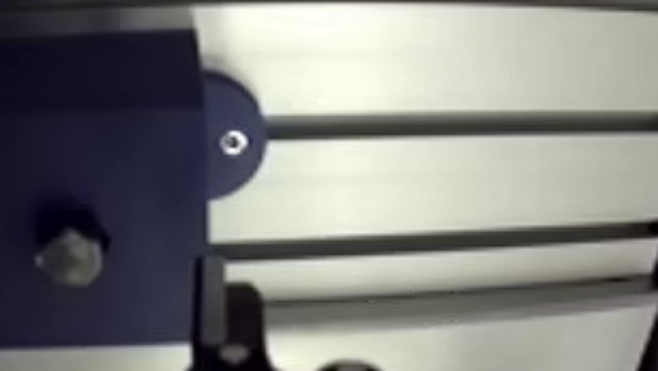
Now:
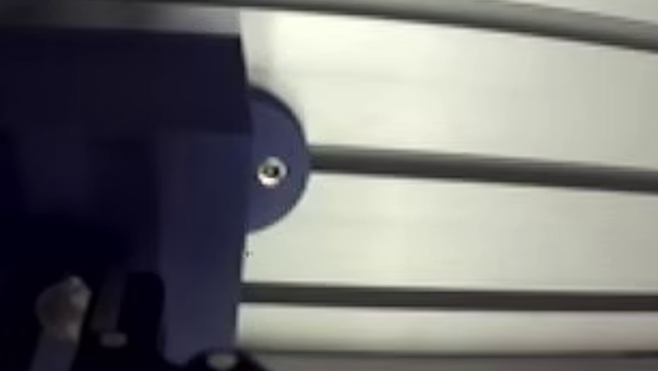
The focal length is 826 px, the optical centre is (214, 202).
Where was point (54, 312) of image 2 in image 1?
[59, 262]
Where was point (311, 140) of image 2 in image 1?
[266, 112]
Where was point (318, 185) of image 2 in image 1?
[276, 151]
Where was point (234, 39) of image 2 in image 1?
[189, 31]
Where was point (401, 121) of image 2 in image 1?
[344, 89]
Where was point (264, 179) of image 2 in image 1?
[227, 149]
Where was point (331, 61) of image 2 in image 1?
[277, 43]
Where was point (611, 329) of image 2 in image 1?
[562, 260]
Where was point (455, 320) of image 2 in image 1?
[415, 262]
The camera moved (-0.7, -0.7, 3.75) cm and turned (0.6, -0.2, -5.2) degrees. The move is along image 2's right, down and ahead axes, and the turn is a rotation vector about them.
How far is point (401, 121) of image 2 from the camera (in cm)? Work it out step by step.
Match in image 1: (344, 89)
Lens distortion: small
Corrected for the turn = (344, 89) rotated by (-0.6, 0.2, 5.2) degrees = (356, 110)
Disparity in x = 356 − 401 = -45 px
Pixels from centre = 356 − 214 = 142 px
Depth = (focal length × move right − pixels from centre × move ahead) / disparity = (826 × (-0.7) − 142 × 3.75) / (-45) = (-578.2 − 532.5) / (-45) = -1110.7 / (-45) = 24.7 cm
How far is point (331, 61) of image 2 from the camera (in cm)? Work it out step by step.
Match in image 1: (277, 43)
Lens distortion: small
Corrected for the turn = (277, 43) rotated by (-0.6, 0.2, 5.2) degrees = (294, 58)
Disparity in x = 294 − 331 = -37 px
Pixels from centre = 294 − 214 = 80 px
Depth = (focal length × move right − pixels from centre × move ahead) / disparity = (826 × (-0.7) − 80 × 3.75) / (-37) = (-578.2 − 300) / (-37) = -878.2 / (-37) = 23.7 cm
